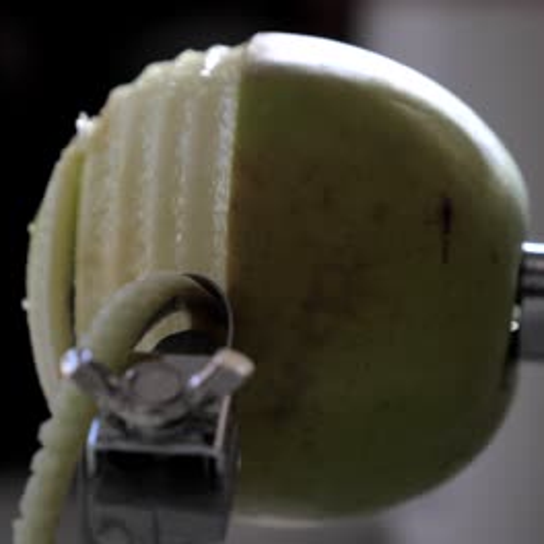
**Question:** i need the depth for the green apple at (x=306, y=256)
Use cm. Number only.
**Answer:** 27.8

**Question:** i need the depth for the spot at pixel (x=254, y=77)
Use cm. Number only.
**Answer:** 28.0

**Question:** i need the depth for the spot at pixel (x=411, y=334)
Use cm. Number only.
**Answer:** 28.0

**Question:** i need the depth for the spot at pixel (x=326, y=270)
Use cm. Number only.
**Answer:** 27.8

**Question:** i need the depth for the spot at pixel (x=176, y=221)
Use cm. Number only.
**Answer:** 28.7

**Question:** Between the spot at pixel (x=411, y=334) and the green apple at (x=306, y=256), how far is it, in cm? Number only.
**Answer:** 2.0

